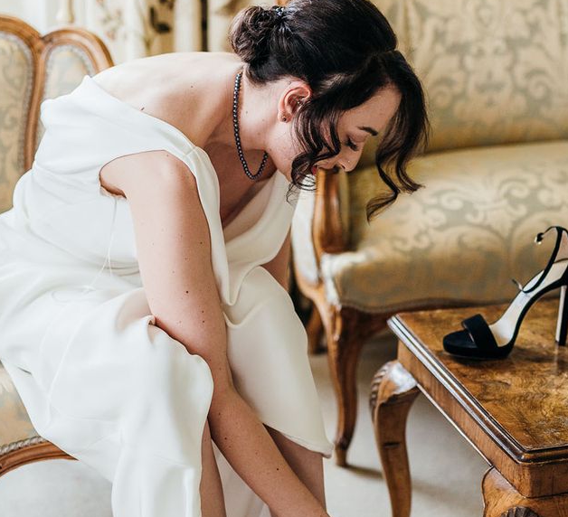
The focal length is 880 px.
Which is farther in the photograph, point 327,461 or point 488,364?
point 327,461

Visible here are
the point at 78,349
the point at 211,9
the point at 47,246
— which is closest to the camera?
the point at 78,349

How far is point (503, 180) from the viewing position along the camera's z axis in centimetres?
229

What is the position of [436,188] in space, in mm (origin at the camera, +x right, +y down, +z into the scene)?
(392, -180, 2265)

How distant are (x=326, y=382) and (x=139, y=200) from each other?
1339 millimetres

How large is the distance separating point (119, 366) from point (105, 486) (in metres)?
0.82

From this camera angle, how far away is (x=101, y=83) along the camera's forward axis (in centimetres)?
153

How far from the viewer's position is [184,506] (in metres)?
1.30

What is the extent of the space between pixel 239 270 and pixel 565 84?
1.63 m

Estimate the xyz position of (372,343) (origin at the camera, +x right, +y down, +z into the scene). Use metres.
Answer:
(0.29, 0.28, 2.88)

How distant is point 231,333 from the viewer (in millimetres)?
1446

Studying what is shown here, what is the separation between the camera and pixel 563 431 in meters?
1.24

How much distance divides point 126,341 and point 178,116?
37 cm

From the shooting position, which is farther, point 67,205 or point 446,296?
point 446,296

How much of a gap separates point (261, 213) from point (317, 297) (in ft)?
2.10

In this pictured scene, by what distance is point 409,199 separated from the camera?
7.29 feet

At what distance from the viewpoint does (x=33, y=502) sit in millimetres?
1967

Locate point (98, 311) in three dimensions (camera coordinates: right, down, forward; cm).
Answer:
(-29, 8, 139)

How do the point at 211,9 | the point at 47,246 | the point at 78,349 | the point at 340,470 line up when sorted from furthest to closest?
the point at 211,9, the point at 340,470, the point at 47,246, the point at 78,349

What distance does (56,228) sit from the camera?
62.1 inches

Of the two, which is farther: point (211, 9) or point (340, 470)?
point (211, 9)

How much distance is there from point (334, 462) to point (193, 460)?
925 millimetres

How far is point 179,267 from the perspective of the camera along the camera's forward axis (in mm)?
1307
